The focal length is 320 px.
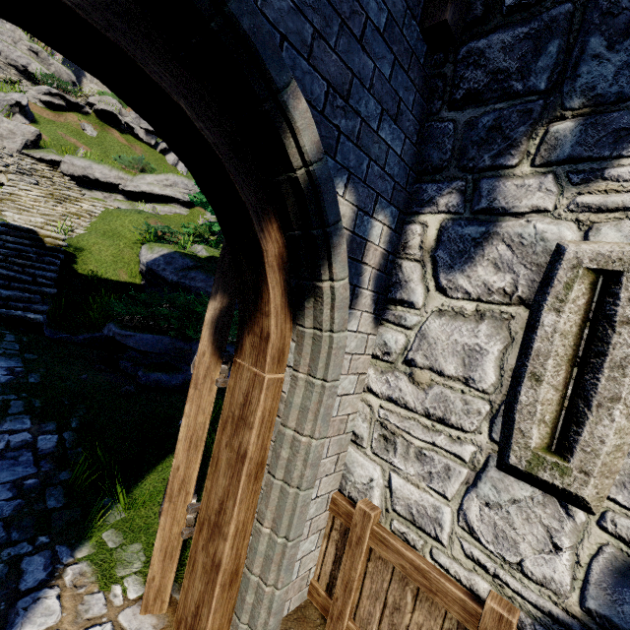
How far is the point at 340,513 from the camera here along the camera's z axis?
9.18 ft

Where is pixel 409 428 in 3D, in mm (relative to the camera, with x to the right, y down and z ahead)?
(772, 924, 2561)

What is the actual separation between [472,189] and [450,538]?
2.61m

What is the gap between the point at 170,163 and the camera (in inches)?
1102

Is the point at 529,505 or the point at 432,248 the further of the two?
the point at 432,248

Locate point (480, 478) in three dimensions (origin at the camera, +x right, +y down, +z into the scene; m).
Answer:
(1.15, 1.14, 2.18)

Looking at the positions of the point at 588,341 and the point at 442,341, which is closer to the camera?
the point at 588,341

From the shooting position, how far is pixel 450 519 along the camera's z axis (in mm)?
2279

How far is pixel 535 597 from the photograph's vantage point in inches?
75.2

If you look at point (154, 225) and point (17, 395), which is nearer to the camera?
point (17, 395)

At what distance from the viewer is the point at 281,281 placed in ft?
6.64

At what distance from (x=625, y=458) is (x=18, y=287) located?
10.9 metres

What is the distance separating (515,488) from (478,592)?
76 centimetres

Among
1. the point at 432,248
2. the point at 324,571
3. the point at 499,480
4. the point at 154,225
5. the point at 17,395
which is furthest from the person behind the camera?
the point at 154,225

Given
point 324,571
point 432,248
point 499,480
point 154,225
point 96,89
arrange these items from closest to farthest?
point 499,480, point 432,248, point 324,571, point 154,225, point 96,89

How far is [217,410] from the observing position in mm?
5516

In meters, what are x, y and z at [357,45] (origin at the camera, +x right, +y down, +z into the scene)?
(0.27, -1.71, 2.00)

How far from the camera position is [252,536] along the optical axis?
225 centimetres

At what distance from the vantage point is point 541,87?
2166 mm

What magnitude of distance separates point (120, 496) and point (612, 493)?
13.5ft

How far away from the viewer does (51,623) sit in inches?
90.3

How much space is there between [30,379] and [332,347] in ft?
19.1

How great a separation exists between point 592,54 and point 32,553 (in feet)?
18.6
